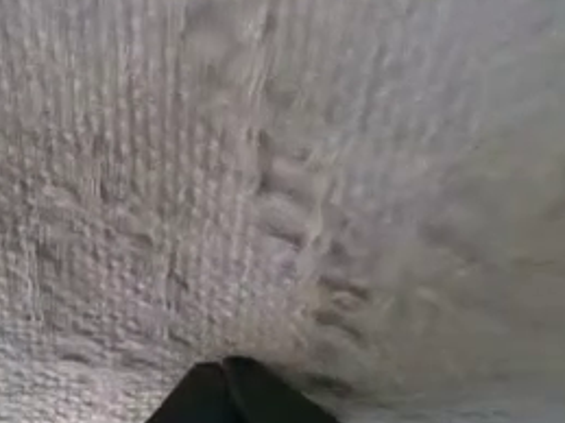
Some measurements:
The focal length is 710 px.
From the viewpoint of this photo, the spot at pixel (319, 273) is 98 mm away.
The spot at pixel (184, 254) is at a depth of 96 mm.
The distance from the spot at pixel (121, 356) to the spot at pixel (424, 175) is 50 mm.
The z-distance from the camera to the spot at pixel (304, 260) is 97 mm.
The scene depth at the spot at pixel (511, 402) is 109 mm.
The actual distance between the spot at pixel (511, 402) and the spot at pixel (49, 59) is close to 81 mm.
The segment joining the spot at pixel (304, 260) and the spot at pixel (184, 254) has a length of 16 mm.
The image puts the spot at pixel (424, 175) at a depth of 93 mm.
